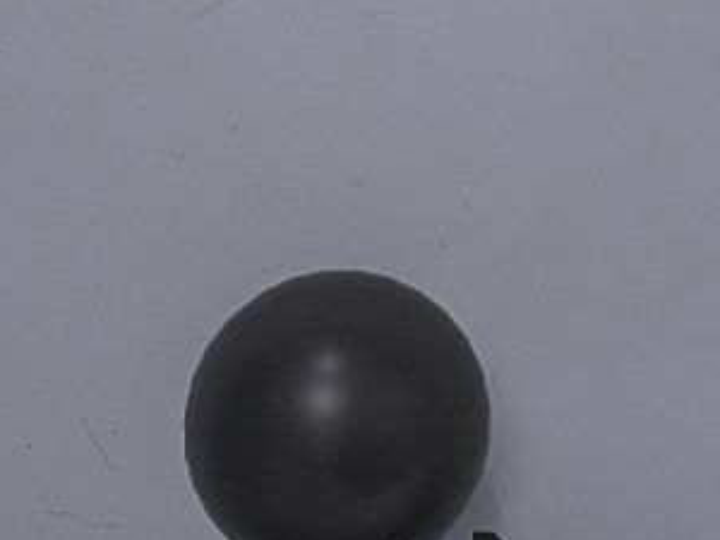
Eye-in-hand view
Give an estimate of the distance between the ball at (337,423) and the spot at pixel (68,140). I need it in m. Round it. 0.10
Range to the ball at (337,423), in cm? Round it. 16
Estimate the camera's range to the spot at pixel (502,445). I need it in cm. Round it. 22
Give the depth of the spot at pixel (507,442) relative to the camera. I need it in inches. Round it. 8
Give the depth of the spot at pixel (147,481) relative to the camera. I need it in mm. 223
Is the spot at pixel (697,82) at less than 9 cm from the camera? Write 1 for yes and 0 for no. 0
